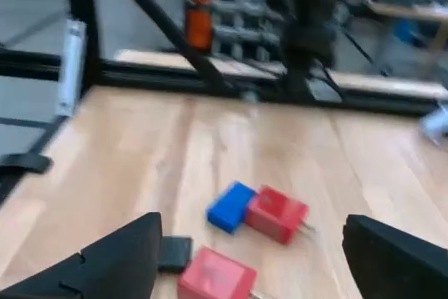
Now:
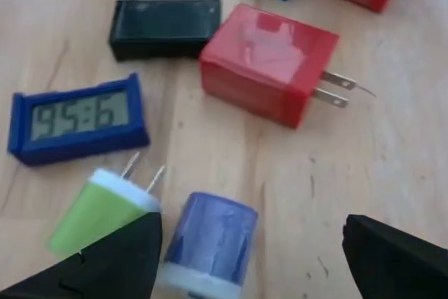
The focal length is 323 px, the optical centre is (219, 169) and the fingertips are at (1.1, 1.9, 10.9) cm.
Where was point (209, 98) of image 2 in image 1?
out of view
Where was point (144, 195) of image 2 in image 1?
out of view
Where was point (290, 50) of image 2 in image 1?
[229, 280]
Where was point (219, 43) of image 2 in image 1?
[189, 274]
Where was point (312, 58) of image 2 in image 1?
[242, 286]
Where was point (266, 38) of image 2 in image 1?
[216, 272]
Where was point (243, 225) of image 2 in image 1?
out of view
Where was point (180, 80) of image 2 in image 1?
[163, 289]
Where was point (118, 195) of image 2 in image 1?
out of view
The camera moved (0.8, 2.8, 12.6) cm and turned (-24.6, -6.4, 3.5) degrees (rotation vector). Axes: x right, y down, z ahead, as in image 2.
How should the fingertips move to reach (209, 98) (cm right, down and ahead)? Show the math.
In image 1: out of view, so can't triangulate
Depth ≈ 17.0 cm
Right of the camera = (x - centre x) * depth / focal length = (209 - 219) * 17.0 / 323 = -0.5 cm
Down from the camera = (y - centre y) * depth / focal length = (98 - 169) * 17.0 / 323 = -3.7 cm
From the fingertips = (right, down, depth) - fingertips = (-0.5, -3.7, 17.0) - (1.1, 1.9, 10.9) = (-1.6, -5.6, 6.1) cm
Between the fingers? no
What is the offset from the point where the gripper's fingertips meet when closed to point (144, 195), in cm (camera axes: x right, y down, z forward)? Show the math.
In image 1: out of view, so can't triangulate
Depth ≈ 11.6 cm
Right of the camera = (x - centre x) * depth / focal length = (144 - 219) * 11.6 / 323 = -2.7 cm
Down from the camera = (y - centre y) * depth / focal length = (195 - 169) * 11.6 / 323 = 0.9 cm
From the fingertips = (right, down, depth) - fingertips = (-2.7, 0.9, 11.6) - (1.1, 1.9, 10.9) = (-3.8, -1.0, 0.7) cm
Between the fingers? maybe
